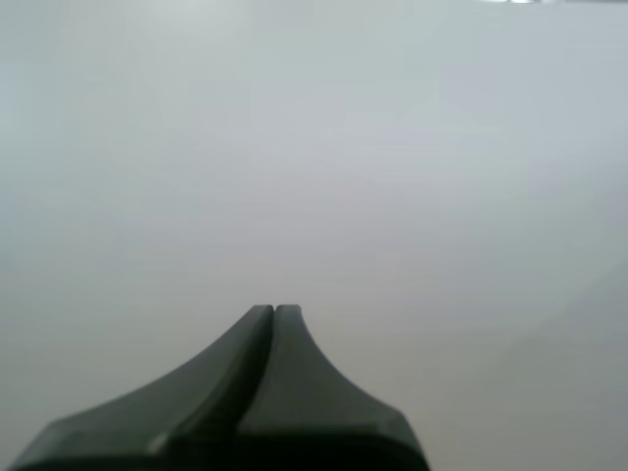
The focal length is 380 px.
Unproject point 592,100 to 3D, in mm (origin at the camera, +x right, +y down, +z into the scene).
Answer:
(383, -189, 533)

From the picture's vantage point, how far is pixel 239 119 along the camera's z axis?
51.6cm

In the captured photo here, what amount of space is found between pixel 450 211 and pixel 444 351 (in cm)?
19.3

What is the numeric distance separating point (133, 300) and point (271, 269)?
0.615 feet

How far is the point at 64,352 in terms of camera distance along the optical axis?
0.503 metres

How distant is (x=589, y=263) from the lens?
52.8cm

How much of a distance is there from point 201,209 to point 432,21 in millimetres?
412

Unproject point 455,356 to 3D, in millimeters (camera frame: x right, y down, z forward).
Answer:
(185, 168, 521)

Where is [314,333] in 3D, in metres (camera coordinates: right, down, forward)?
(-0.009, 0.134, 0.518)

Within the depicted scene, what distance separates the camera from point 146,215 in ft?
1.666

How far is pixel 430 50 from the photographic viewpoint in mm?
528

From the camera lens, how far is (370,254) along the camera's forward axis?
522 mm

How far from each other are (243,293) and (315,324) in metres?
0.105

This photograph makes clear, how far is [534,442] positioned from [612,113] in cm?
47.2

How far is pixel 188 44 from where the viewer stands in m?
0.516

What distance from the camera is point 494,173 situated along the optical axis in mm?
527

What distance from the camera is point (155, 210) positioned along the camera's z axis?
509 millimetres

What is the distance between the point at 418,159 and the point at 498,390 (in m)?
0.336
